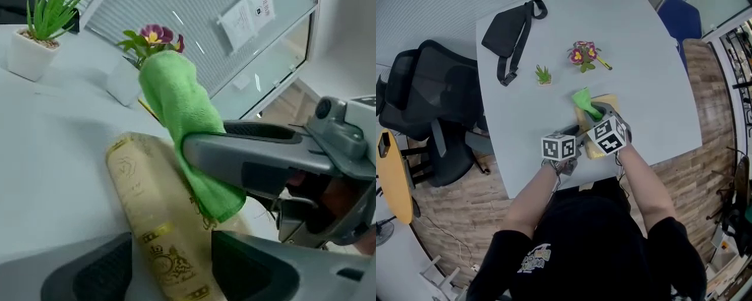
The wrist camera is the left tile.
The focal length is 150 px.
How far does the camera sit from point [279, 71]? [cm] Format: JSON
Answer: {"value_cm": 176.1}
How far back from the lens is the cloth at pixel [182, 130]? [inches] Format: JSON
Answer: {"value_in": 5.0}
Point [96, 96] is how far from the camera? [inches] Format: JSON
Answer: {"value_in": 8.1}
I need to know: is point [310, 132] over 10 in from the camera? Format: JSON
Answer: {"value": false}
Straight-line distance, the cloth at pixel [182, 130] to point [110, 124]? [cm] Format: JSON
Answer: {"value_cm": 11.8}
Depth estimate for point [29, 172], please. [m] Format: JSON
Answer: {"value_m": 0.072}
